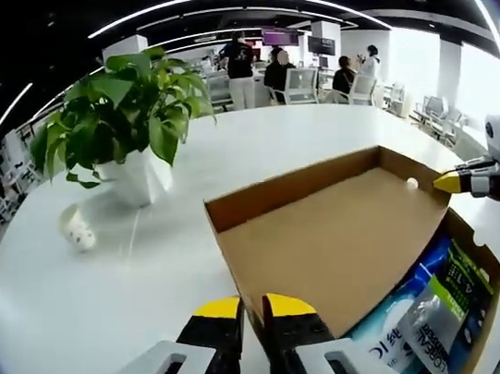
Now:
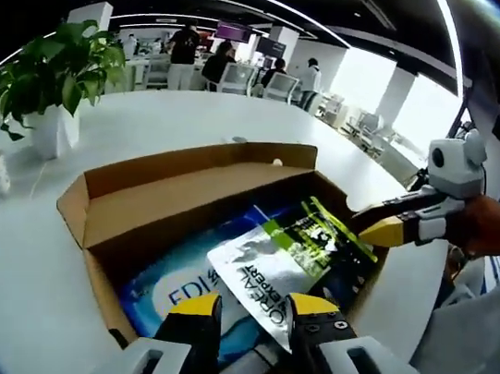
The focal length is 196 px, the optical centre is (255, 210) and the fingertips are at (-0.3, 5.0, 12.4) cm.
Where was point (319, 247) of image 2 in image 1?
[462, 292]
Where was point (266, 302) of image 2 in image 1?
[433, 352]
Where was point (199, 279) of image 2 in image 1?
[380, 343]
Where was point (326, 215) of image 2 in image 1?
[463, 257]
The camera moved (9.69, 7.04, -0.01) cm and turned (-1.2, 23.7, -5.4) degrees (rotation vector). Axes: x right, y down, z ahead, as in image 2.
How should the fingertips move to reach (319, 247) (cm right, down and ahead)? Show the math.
In image 1: (462, 292)
Lens distortion: too large to triangulate
Depth ≈ 19.0 cm
Right of the camera ≈ 6.5 cm
Down from the camera ≈ 3.8 cm
Offset = (right, down, depth) - fingertips = (6.5, 3.8, 19.0) - (-0.3, 5.0, 12.4) = (6.8, -1.2, 6.6) cm
Would the fingertips close on that exact spot? no
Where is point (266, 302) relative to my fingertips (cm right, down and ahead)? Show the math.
In image 1: (433, 352)
Lens distortion: too large to triangulate
Depth ≈ 14.2 cm
Right of the camera ≈ 0.9 cm
Down from the camera ≈ 7.3 cm
Offset = (right, down, depth) - fingertips = (0.9, 7.3, 14.2) - (-0.3, 5.0, 12.4) = (1.2, 2.3, 1.8) cm
Would the fingertips close on that exact spot? no
